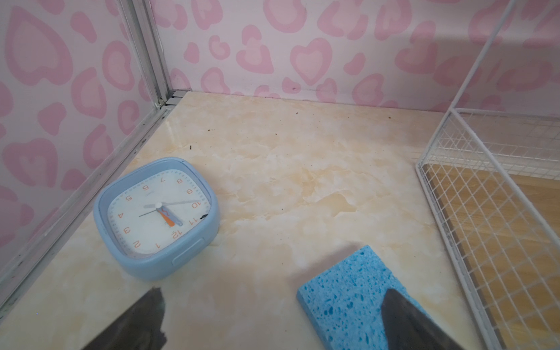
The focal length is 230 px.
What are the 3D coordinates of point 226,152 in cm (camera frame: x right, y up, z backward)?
(-7.4, 2.9, -30.8)

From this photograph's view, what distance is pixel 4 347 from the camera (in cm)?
15.5

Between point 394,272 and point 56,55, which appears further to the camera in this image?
point 56,55

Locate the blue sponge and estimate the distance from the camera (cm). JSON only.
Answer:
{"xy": [350, 306], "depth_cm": 17.3}

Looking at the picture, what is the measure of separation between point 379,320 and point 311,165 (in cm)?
17.2

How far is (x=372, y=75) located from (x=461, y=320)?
361 mm

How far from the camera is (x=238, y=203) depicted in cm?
25.0

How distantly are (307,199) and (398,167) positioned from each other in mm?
135

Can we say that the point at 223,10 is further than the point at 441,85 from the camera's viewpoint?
No

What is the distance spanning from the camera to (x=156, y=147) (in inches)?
12.09

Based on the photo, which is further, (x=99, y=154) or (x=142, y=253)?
(x=99, y=154)

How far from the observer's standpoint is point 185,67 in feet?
1.405

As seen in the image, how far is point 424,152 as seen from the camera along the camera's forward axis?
29.0 cm

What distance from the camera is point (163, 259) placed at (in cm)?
17.4

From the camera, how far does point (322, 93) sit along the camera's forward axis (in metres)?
0.443

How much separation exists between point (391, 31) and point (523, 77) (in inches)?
9.72

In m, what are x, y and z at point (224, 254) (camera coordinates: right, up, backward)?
(-0.052, -0.069, -0.210)

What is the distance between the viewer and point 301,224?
23.6 cm
